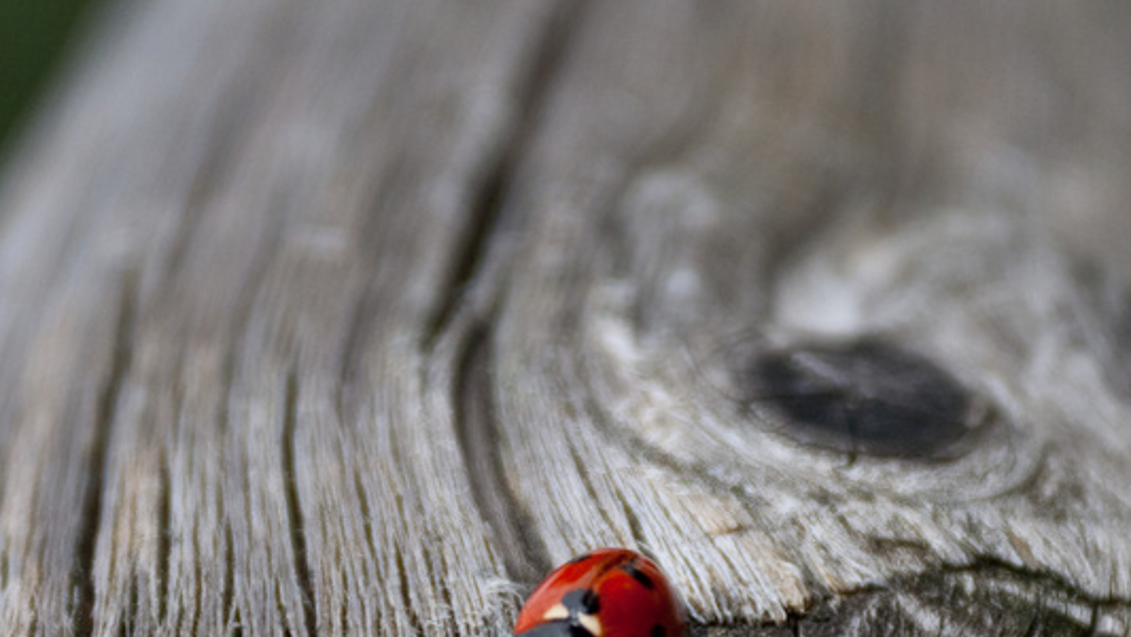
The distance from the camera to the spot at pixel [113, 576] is 8.3 centimetres.
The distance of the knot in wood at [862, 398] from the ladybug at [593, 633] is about 2.4 centimetres.
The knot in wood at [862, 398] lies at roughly 9.4 centimetres from the camera.
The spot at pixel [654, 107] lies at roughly 11.8 centimetres from the camera.
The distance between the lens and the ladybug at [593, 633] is 7.3 centimetres.
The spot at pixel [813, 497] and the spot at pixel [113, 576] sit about 2.7 centimetres from each other.
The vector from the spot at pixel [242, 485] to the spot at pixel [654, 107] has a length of 3.9 centimetres.
